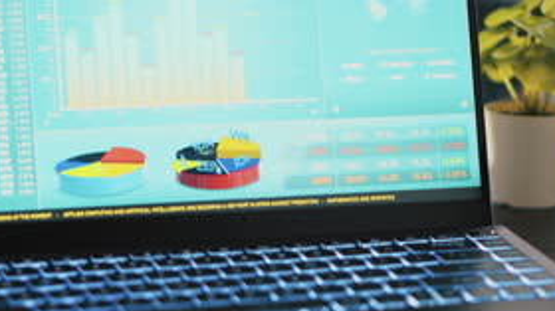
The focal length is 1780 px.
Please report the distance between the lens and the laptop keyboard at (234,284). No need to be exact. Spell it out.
Eighty-one centimetres.

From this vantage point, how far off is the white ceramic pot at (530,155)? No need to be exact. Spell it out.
Ninety-nine centimetres.

